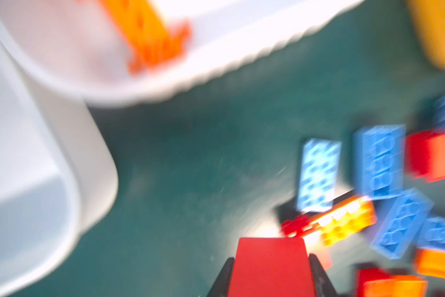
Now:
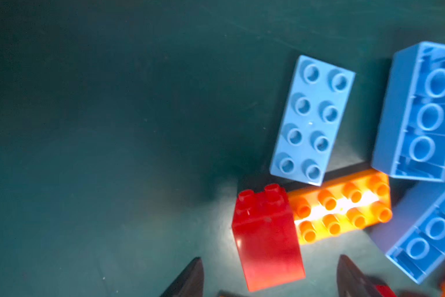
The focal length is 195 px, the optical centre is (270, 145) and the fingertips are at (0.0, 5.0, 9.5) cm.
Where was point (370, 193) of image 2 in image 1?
[358, 209]
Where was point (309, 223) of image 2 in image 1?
[326, 234]
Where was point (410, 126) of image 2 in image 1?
[369, 172]
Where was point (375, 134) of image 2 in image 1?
[355, 173]
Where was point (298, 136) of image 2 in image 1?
[311, 185]
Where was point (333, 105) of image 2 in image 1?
[330, 163]
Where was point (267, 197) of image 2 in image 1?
[298, 223]
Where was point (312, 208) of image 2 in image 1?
[326, 225]
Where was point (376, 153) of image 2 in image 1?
[357, 186]
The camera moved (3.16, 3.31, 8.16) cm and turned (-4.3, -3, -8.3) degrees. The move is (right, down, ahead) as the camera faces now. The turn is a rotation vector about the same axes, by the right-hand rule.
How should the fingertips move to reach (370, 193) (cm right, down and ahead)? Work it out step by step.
Match in image 1: (358, 209)
Lens distortion: small, but non-square pixels can throw off triangulation
Estimated depth: about 12.3 cm
Right of the camera: about 6.3 cm
Down from the camera: about 2.8 cm
From the fingertips = (right, down, depth) - fingertips = (6.3, 2.8, 12.3) - (0.0, 5.0, 9.5) = (6.3, -2.2, 2.8) cm
Would the fingertips close on that exact spot? no
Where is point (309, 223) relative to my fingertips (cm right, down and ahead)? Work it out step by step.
Match in image 1: (326, 234)
Lens distortion: small
Corrected for the turn = (326, 234) rotated by (4.3, 3, 8.3) degrees = (323, 226)
Parallax in x = 323 - 309 = 14 px
Pixels from centre = 323 - 270 = 53 px
Depth = (focal length * move right - pixels from centre * move ahead) / parallax = (195 * 3.16 - 53 * 8.16) / 14 = (616.2 - 432.48) / 14 = 183.72 / 14 = 13.1 cm
Right of the camera: about 2.7 cm
Down from the camera: about 4.9 cm
From the fingertips = (right, down, depth) - fingertips = (2.7, 4.9, 13.1) - (0.0, 5.0, 9.5) = (2.7, -0.1, 3.6) cm
Would the fingertips close on that exact spot? no
